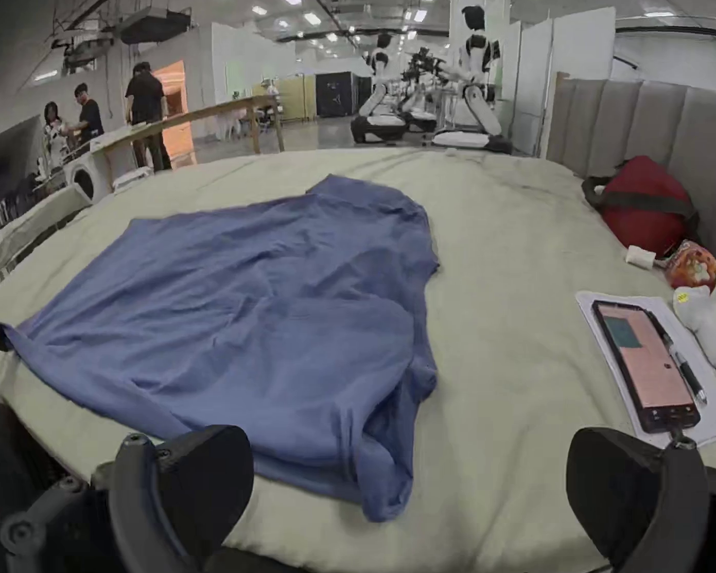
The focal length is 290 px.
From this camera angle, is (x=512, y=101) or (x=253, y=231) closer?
(x=253, y=231)

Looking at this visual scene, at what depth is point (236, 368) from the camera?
0.229 metres

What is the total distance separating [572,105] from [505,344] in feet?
3.119

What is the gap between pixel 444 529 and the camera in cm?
12.5

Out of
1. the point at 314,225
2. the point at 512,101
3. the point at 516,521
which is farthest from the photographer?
the point at 512,101

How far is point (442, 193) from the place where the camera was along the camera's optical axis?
1.813 ft

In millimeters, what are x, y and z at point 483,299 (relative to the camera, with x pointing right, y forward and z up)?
(130, 283, -13)

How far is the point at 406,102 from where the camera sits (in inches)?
164.29

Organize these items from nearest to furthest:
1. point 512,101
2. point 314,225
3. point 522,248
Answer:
point 522,248 < point 314,225 < point 512,101

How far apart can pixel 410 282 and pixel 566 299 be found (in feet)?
0.596

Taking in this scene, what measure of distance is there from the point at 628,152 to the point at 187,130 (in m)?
7.908

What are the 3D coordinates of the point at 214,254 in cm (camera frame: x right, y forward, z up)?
(-21.1, 39.8, 4.6)

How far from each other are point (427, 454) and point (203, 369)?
7.45 inches

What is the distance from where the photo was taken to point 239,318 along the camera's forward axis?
28.4cm

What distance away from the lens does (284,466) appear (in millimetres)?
168

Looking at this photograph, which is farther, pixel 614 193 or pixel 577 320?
pixel 614 193

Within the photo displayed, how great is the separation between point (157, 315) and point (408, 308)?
0.287 meters

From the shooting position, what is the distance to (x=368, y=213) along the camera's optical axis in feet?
1.474

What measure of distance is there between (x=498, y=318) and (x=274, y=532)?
258 millimetres

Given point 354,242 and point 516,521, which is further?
point 354,242

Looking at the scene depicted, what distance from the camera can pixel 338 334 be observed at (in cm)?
25.2

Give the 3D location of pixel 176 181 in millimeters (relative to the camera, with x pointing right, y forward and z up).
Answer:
(-684, 920, 379)

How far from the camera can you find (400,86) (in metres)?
3.389
